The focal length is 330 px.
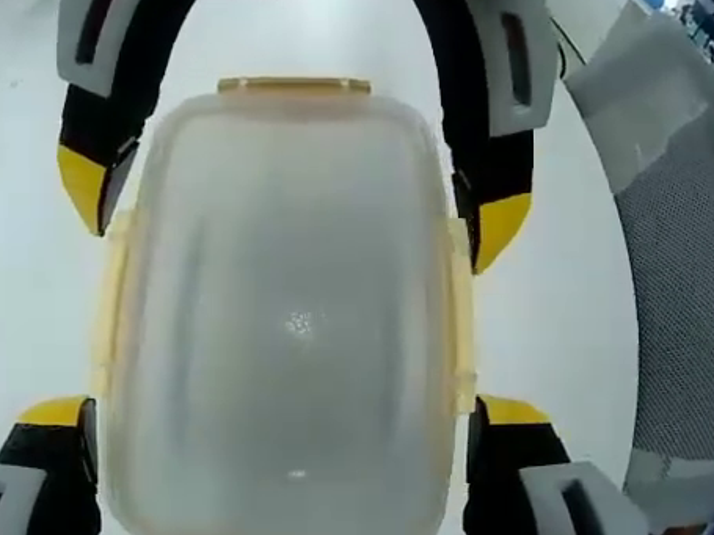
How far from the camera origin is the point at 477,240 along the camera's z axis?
110 mm

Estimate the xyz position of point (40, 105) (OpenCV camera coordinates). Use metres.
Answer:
(-0.287, -0.149, 0.173)

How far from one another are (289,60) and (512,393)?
0.267m

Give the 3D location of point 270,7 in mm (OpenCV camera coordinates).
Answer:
(-69, -242, 232)

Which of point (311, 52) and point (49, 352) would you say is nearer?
point (49, 352)

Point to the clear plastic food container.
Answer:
(286, 336)

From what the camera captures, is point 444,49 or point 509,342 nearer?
point 444,49

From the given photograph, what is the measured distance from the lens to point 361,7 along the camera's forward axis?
0.247m

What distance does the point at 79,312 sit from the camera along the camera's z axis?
0.463 feet

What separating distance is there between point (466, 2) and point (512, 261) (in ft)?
0.527

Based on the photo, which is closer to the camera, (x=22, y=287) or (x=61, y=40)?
(x=61, y=40)

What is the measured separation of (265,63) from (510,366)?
26.0cm

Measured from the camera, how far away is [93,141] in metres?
0.071

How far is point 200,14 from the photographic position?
0.725ft

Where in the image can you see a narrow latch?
(291, 87)

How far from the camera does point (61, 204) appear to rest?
0.155 meters

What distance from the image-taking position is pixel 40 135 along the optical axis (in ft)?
0.543

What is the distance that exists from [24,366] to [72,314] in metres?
0.060

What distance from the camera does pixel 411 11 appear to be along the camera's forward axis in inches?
10.05
